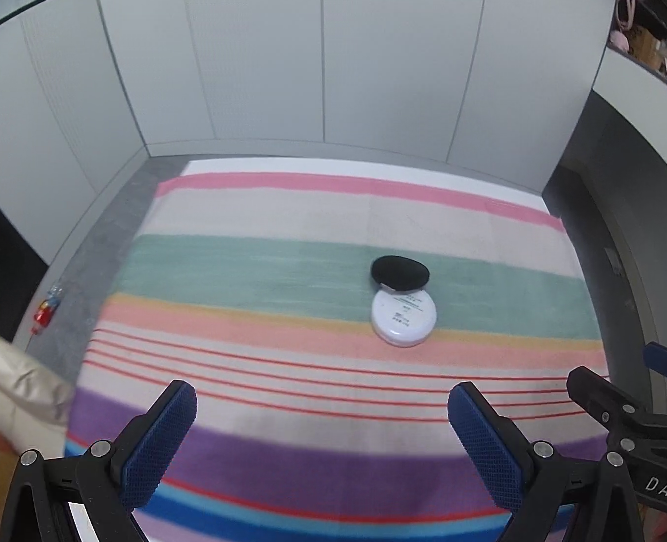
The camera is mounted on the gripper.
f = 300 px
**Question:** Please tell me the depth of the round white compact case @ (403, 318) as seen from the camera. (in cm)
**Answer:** Around 24.2 centimeters.

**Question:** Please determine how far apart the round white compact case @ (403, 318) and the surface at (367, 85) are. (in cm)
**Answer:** They're about 92.0 centimeters apart.

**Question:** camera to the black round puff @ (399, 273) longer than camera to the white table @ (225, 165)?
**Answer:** Nope.

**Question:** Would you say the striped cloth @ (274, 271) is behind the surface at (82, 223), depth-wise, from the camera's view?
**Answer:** Nope.

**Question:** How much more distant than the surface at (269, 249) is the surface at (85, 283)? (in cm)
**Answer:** The gap is 51.6 centimeters.

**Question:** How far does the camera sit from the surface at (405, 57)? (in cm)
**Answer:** About 75.8 centimeters from the camera.

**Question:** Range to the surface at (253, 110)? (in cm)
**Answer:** That's 101.8 centimeters.

